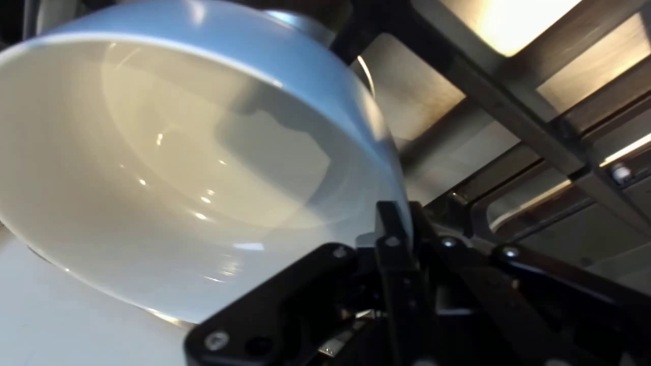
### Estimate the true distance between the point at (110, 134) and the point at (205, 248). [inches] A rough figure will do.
4

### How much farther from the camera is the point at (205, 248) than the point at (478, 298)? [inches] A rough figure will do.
6

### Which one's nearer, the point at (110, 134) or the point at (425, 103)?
point at (110, 134)

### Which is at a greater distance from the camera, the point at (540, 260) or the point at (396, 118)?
point at (396, 118)

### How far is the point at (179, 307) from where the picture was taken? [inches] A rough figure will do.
9

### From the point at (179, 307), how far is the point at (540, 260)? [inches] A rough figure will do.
8

